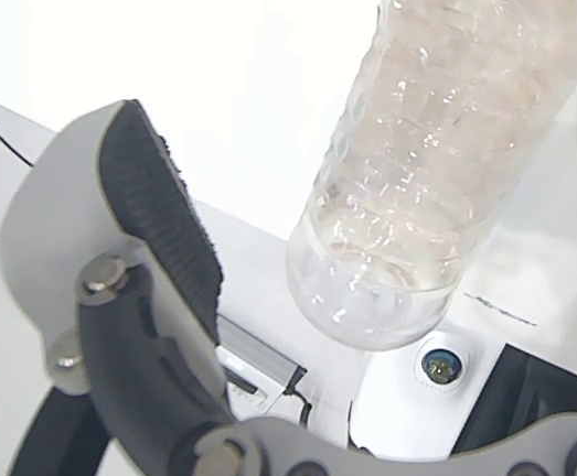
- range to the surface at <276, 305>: 127cm
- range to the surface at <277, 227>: 28cm
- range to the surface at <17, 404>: 191cm
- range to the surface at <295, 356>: 134cm
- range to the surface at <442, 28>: 14cm
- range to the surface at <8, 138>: 130cm
